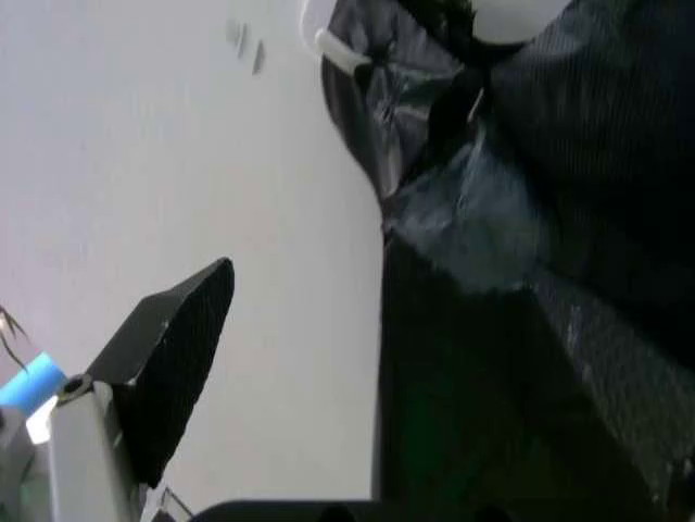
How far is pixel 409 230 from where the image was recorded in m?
0.15

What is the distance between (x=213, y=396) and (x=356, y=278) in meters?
0.27

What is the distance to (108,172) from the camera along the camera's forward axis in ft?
1.12

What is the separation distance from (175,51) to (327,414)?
0.830ft

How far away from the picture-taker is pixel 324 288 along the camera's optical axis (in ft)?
0.87

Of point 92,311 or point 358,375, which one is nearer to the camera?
point 358,375

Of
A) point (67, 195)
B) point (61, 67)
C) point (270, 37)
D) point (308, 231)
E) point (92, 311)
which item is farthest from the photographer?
point (92, 311)

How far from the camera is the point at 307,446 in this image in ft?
1.21

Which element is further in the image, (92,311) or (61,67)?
(92,311)

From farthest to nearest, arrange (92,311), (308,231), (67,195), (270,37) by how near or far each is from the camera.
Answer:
(92,311), (67,195), (308,231), (270,37)

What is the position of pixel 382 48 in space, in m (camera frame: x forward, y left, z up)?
(0.140, -0.015, 0.065)

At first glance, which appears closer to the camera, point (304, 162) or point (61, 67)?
point (304, 162)

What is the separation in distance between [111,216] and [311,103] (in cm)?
28.3

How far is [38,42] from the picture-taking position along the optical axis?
30.7 cm

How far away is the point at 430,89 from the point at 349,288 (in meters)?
0.14

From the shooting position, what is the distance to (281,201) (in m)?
0.25

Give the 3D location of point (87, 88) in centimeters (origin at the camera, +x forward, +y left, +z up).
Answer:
(30.2, 22.4, 11.5)

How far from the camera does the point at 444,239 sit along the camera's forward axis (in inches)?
5.83

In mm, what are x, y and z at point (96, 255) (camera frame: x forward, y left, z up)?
(422, 301, 9)

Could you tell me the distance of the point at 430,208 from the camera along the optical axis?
14.6 cm

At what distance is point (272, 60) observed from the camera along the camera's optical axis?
209 mm

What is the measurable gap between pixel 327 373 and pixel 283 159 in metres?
0.14

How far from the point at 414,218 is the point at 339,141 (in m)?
0.08
